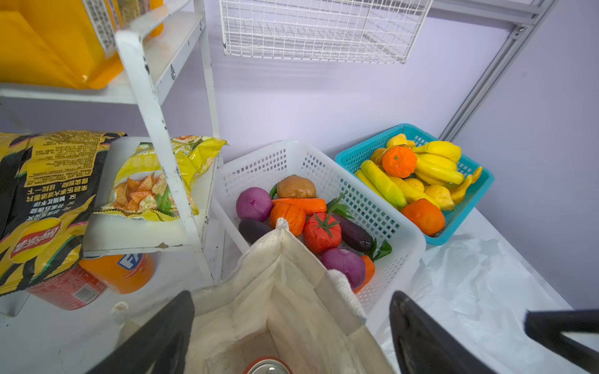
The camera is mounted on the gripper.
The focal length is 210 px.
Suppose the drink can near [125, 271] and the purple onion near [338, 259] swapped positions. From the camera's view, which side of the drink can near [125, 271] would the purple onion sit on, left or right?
left
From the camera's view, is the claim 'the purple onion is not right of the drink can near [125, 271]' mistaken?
yes
